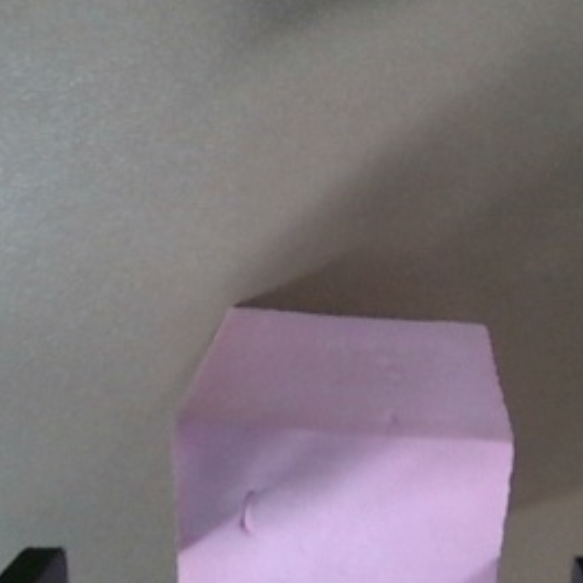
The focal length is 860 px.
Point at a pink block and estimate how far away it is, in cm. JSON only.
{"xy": [338, 513], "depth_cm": 15.9}
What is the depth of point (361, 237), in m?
0.204
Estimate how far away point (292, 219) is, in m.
0.203
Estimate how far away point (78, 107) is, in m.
0.195
